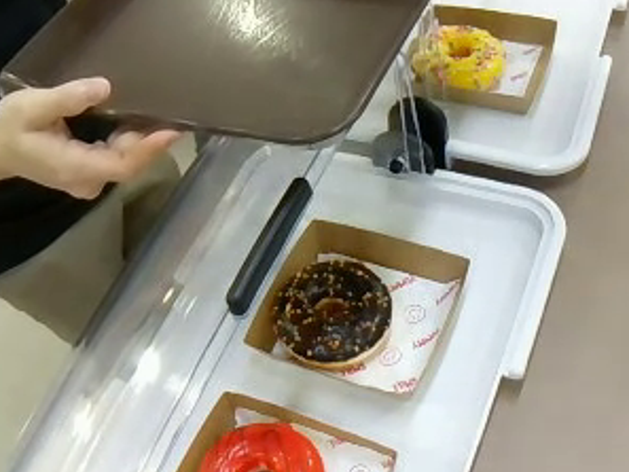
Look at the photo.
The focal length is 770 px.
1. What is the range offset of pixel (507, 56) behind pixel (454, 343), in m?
About 0.207m
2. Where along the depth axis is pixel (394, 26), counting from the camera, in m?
About 0.506m
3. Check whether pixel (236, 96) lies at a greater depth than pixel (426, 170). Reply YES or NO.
NO
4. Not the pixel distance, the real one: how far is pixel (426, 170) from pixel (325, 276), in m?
About 0.134m
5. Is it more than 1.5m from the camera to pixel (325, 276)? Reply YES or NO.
NO
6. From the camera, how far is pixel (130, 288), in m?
About 0.654m
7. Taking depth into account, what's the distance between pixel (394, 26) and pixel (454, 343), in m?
About 0.243m
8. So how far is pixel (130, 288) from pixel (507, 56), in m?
About 0.453m
